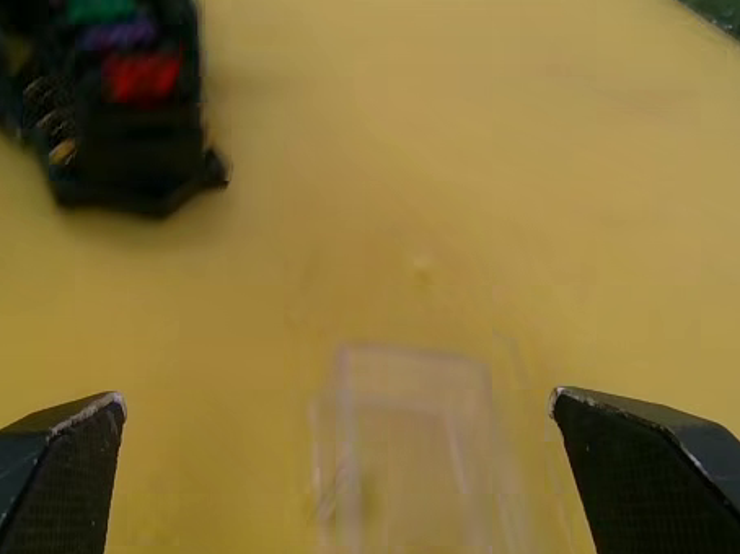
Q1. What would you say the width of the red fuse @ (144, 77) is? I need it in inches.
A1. 0.8 in

